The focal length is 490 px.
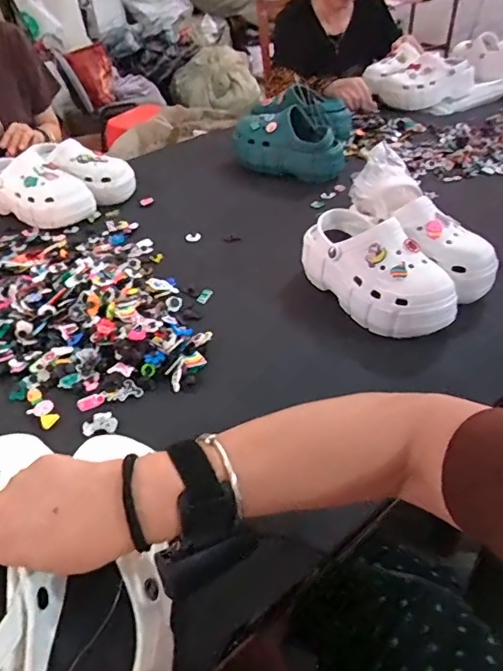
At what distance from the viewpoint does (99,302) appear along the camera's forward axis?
0.73 m

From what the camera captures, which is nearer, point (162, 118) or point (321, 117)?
point (321, 117)

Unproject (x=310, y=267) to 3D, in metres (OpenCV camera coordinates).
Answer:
(0.090, -0.105, 0.749)

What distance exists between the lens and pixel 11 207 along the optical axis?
3.094 ft

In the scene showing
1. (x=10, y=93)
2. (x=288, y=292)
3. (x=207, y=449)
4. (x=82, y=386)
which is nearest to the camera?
(x=207, y=449)

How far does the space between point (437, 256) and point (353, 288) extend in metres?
0.12

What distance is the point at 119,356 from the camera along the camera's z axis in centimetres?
65.1

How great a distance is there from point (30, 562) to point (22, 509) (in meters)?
0.03

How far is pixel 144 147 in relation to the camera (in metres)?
1.60

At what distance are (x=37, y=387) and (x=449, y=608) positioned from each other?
565 millimetres

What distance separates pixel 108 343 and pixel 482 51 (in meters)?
1.42

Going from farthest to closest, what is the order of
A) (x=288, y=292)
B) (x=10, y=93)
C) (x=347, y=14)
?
(x=347, y=14)
(x=10, y=93)
(x=288, y=292)

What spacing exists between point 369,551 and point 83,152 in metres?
0.89

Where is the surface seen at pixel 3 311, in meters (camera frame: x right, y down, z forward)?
(-0.369, -0.036, 0.729)

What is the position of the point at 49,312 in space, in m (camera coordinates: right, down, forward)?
(-0.295, -0.034, 0.716)

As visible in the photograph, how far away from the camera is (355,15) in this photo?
1.51 metres

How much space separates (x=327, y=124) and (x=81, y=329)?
0.70 metres

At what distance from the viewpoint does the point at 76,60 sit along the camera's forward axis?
218.1 centimetres

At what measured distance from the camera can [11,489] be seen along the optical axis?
331 millimetres

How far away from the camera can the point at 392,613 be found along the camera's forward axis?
22.40 inches

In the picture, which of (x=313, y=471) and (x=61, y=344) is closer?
(x=313, y=471)

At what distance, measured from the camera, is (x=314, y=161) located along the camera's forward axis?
1006 mm

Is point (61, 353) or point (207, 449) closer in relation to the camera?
point (207, 449)
